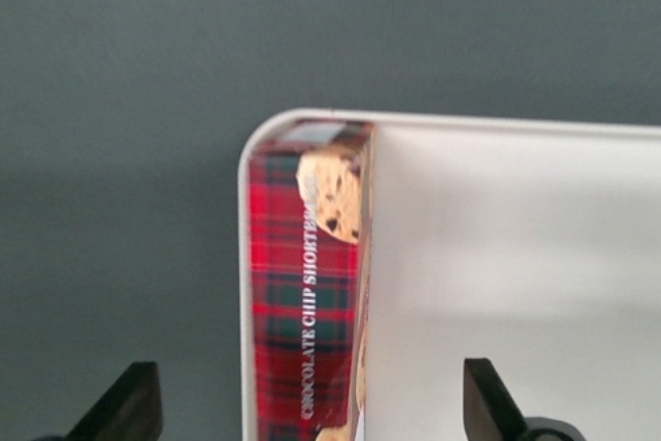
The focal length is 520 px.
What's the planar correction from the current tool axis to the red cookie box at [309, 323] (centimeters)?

right 0.0 centimetres, up 0.8 centimetres

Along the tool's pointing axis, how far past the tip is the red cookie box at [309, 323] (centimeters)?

1.1 centimetres

